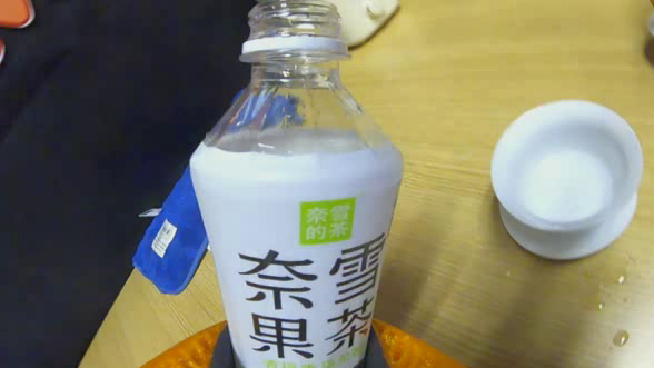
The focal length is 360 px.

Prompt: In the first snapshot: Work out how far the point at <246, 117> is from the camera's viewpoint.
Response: around 0.086 metres

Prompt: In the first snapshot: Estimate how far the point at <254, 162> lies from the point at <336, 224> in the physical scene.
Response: around 0.024 metres

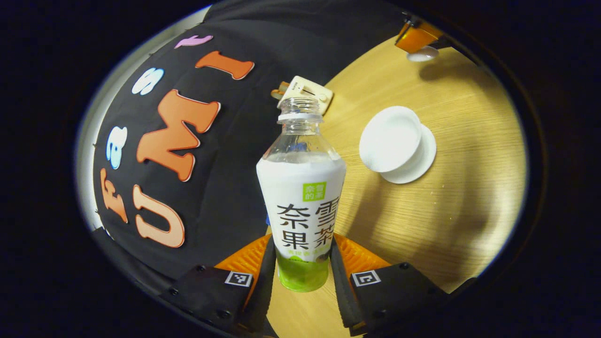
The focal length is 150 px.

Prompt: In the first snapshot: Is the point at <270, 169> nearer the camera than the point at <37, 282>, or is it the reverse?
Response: the point at <270, 169>

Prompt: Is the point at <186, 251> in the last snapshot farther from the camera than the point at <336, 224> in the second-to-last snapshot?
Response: yes

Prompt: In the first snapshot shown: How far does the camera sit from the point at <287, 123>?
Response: around 0.083 metres

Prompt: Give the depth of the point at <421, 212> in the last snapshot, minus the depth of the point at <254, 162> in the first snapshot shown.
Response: 0.039 metres

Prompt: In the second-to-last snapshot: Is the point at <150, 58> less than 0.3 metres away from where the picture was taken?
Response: no

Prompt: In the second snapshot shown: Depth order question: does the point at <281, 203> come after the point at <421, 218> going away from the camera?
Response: no

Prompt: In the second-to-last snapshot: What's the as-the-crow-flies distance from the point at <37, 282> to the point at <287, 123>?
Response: around 0.603 metres

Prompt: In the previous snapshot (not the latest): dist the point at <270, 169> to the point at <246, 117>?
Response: around 0.020 metres

